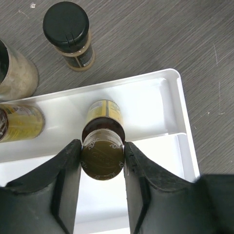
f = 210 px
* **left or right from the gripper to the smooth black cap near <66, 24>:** left
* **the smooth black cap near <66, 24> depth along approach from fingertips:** 3.9 inches
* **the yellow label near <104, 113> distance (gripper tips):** 1.5 inches
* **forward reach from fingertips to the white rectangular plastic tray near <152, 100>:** 4.7 inches
